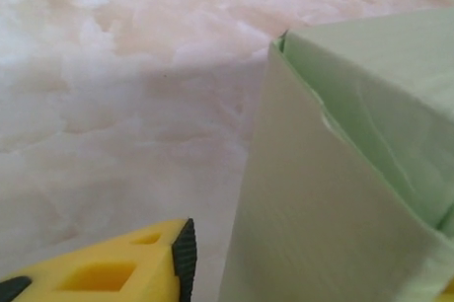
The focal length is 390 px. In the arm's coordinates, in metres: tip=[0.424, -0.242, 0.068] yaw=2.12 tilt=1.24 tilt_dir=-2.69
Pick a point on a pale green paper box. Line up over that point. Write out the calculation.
Pale green paper box: pixel (417, 143)
Going straight down, the gripper lands at: (264, 239)
Offset right in the picture ≈ 0.005 m
Offset up in the picture ≈ -0.010 m (as if seen from straight overhead; perspective puts the point's pixel above the landing spot)
Picture right, in the arm's axes = (cos(yaw), sin(yaw)) = (cos(2.12), sin(2.12)) = (-0.522, 0.853)
Picture up, in the arm's axes = (-sin(yaw), cos(yaw)) = (-0.853, -0.522)
Move = offset right × picture right + offset up × picture up = 0.005 × (-0.522, 0.853) + (-0.010) × (-0.853, -0.522) = (0.006, 0.009) m
Target = tip + move = (0.424, -0.242) + (0.006, 0.009) = (0.430, -0.233) m
Distance to move = √(0.006² + 0.009²) = 0.011 m
Already lined up (within 0.02 m)? 0.011 < 0.02, so yes
